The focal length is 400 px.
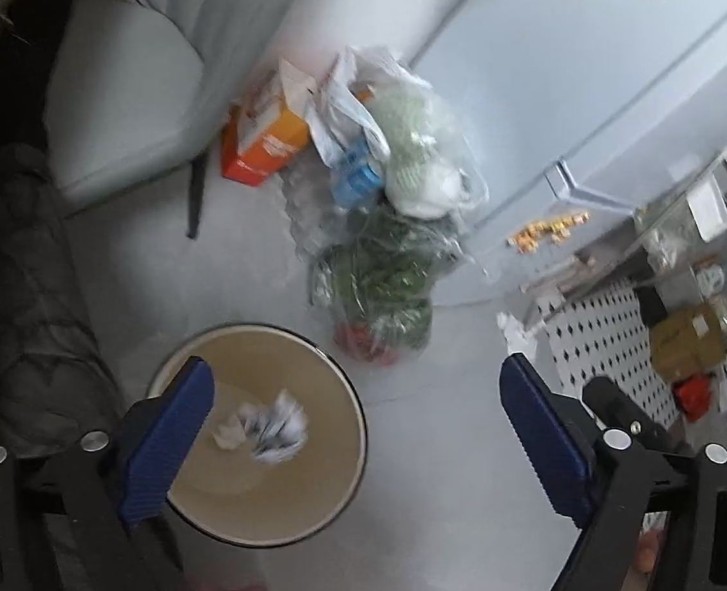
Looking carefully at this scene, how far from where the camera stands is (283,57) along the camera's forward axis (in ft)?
2.738

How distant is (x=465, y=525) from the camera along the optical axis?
964 millimetres

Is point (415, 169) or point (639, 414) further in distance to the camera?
point (415, 169)

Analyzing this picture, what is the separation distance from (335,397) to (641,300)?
2348 mm

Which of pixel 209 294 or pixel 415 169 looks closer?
pixel 415 169

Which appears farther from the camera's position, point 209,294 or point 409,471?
point 409,471

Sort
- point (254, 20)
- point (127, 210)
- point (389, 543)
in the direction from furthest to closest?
point (389, 543)
point (127, 210)
point (254, 20)

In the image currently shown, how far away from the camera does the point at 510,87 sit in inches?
26.51

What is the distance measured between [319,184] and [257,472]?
2.008 feet

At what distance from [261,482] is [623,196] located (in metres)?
0.905

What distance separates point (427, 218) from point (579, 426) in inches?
27.30

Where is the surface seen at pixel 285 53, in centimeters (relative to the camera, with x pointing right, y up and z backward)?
(-19.0, 58.6, -82.5)

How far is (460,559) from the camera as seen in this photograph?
91.2cm

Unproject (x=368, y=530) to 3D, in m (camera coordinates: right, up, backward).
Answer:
(0.015, -0.564, -0.832)

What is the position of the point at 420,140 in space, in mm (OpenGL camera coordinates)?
(107, 284, -690)

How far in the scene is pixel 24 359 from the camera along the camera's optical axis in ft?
0.615

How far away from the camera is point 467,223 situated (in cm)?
79.7

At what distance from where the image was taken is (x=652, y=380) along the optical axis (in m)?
1.811

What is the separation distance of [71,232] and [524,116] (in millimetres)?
965

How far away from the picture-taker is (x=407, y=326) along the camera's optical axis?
2.789 ft

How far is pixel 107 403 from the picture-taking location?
9.31 inches

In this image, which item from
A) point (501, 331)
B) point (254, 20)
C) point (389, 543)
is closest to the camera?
point (254, 20)

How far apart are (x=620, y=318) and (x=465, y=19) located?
5.687ft
